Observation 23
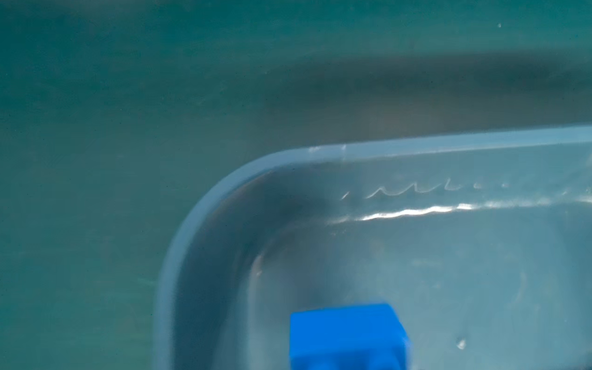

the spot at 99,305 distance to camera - 17.6cm
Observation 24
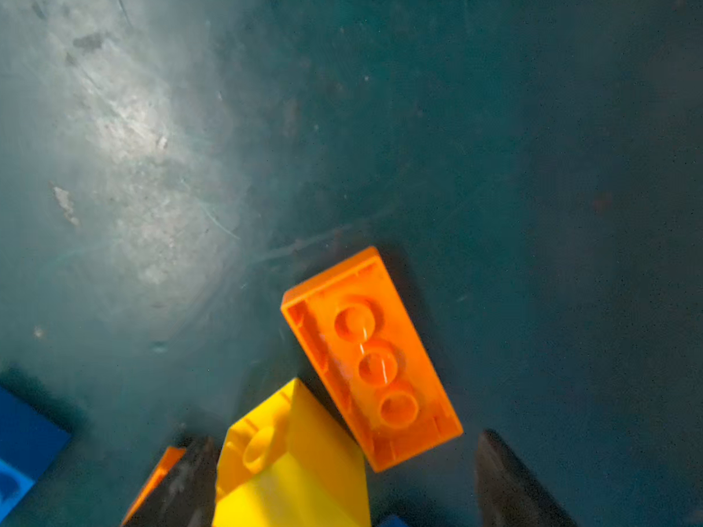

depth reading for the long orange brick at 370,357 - 12.4cm
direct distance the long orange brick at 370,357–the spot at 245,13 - 9.9cm
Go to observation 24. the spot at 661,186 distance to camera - 12.3cm
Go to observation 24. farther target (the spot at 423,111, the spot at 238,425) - the spot at 238,425
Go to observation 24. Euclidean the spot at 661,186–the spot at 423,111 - 7.9cm
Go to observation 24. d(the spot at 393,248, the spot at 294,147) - 4.2cm
